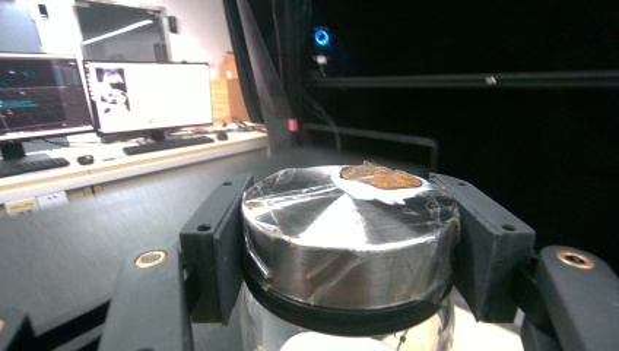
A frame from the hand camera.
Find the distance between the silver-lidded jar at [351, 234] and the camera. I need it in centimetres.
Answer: Approximately 6.7 cm.
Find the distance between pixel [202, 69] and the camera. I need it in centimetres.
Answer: Approximately 180.0 cm.
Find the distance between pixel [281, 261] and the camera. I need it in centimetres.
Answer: Approximately 6.8 cm.
